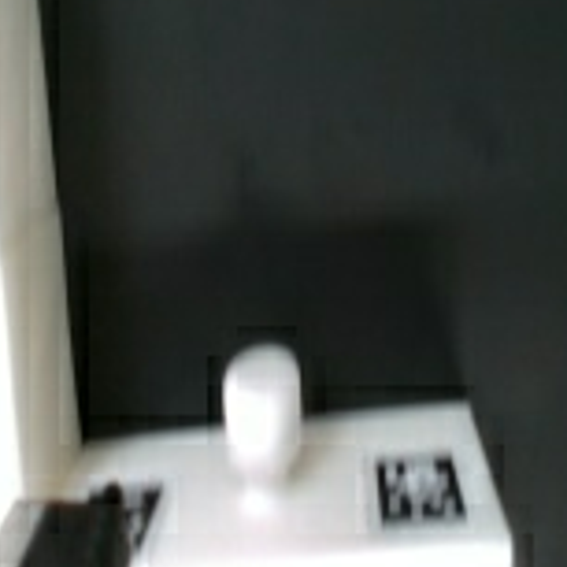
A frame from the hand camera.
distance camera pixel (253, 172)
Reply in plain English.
The camera is separated from pixel (253, 172) by 0.160 m.
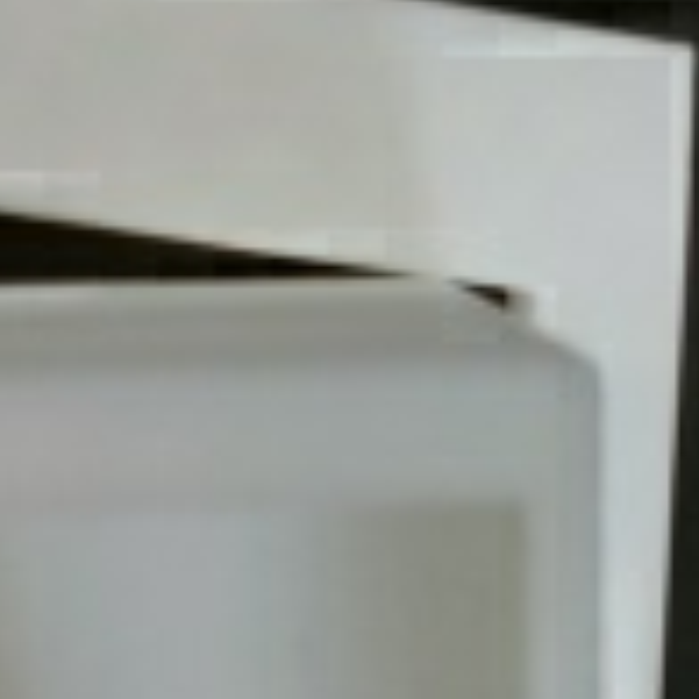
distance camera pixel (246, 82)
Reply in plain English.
The camera is separated from pixel (246, 82) by 0.146 m.
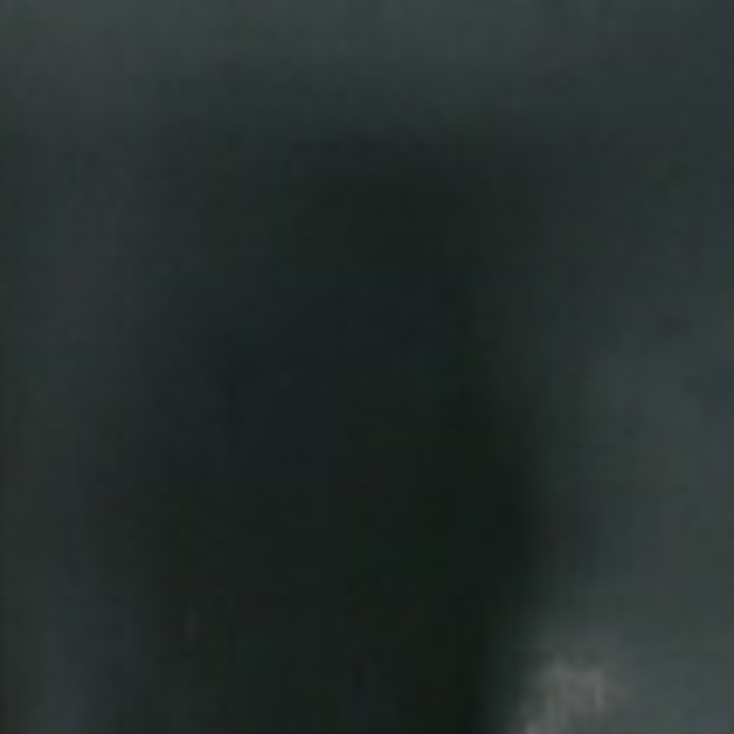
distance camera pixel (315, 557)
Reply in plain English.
The camera is separated from pixel (315, 557) by 0.154 m.
